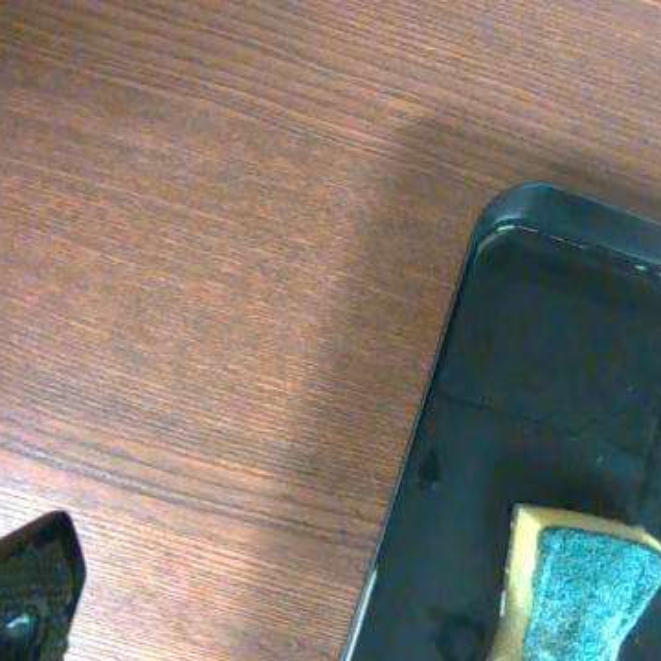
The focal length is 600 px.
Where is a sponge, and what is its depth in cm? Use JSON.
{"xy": [579, 588], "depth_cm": 21.8}
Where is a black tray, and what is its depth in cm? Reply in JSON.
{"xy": [386, 616], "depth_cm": 24.5}
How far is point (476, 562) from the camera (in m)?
0.248
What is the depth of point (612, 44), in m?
0.264
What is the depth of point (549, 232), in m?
0.250
